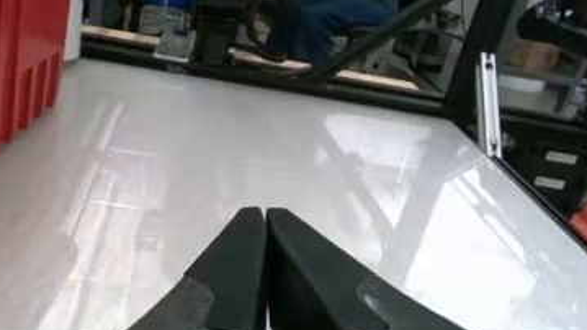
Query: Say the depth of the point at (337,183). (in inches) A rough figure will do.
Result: 22 in
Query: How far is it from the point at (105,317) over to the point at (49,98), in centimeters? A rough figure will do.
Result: 29 cm
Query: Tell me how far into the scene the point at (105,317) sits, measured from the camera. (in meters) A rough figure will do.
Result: 0.31 m
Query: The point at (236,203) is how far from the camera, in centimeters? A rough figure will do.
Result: 47 cm
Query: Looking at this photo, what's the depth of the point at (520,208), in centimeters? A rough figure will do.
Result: 62 cm
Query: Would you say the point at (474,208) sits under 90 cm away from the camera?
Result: yes
